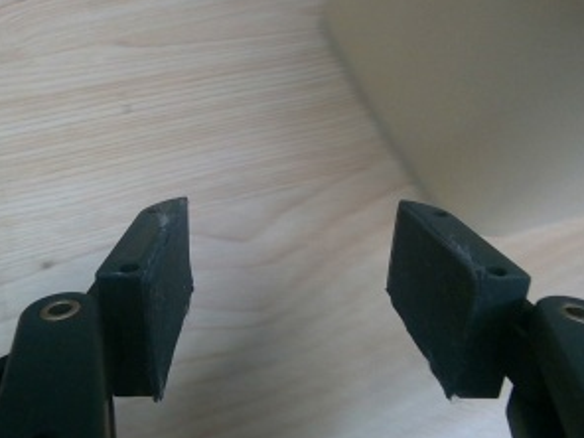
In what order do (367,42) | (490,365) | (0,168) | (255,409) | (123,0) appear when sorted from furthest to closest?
(123,0), (367,42), (0,168), (255,409), (490,365)

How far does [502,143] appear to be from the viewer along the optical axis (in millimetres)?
130

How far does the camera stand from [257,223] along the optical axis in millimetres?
153

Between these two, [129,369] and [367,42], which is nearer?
[129,369]

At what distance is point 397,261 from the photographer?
10.2cm

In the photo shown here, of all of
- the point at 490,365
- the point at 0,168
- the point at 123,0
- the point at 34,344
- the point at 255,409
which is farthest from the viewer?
the point at 123,0

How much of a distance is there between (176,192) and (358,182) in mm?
69

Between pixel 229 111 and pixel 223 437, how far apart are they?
12.0 cm

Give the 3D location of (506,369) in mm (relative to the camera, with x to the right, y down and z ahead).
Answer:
(37, 26, 77)

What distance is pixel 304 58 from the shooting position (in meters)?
0.195

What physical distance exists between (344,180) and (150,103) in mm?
84

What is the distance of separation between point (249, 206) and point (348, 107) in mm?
65

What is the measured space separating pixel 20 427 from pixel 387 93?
15.8cm

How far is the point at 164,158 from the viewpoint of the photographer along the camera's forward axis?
0.160 meters

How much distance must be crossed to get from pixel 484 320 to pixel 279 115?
0.406 feet

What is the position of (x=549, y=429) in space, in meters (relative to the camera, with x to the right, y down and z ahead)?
(0.037, 0.030, 0.065)

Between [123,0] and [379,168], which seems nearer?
[379,168]

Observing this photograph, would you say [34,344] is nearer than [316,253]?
Yes

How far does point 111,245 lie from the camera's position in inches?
5.53

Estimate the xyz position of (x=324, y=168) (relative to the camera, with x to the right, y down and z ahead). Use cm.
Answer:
(1.2, -1.9, 16.8)

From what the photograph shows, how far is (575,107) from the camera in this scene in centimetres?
11.0

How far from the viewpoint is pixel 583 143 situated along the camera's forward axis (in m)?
0.116

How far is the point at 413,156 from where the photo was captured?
0.544ft
